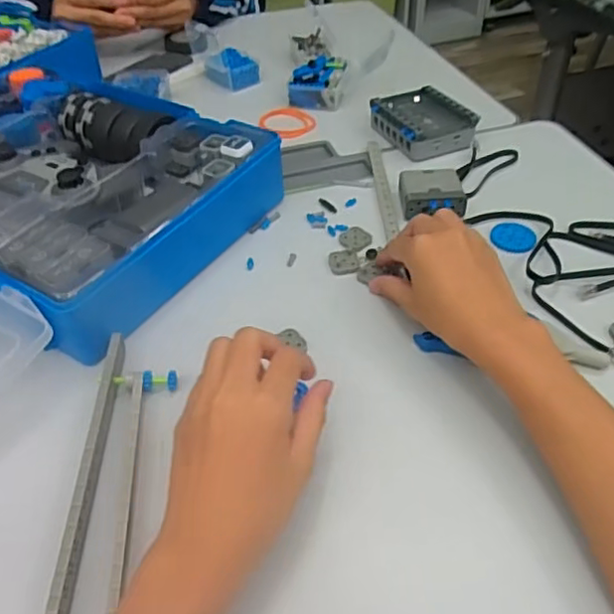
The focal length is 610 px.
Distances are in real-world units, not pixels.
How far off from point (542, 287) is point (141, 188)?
0.369 metres

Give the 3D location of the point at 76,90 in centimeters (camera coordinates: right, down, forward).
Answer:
(-24.4, -22.8, 64.6)

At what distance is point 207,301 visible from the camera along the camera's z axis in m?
0.502

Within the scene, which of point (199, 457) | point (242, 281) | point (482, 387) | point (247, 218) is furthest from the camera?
point (247, 218)

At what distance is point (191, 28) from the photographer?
764 millimetres

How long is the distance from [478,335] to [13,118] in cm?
50.8

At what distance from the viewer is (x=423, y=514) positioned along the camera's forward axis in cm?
39.2

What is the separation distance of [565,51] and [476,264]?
95.2 cm

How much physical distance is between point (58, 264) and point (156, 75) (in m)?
0.414

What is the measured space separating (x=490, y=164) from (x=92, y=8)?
57.7cm

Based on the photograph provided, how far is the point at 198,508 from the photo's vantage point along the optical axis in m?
0.301

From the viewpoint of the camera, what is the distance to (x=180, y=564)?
291 millimetres

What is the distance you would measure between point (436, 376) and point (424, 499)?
0.293ft

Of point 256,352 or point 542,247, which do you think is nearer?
point 256,352

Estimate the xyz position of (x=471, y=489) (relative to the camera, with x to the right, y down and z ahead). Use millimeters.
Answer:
(106, 117, 393)

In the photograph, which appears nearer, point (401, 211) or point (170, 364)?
point (170, 364)

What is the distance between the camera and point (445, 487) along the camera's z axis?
0.399 meters

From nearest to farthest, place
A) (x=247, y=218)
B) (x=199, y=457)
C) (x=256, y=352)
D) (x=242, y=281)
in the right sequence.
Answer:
(x=199, y=457) < (x=256, y=352) < (x=242, y=281) < (x=247, y=218)

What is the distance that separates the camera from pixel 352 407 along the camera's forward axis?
0.439 metres

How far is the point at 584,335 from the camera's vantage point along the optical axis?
46.1 cm

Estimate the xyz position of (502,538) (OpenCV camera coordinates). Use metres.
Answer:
(0.118, 0.140, 0.369)

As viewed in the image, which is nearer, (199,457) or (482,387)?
(199,457)

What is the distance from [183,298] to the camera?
50.3cm
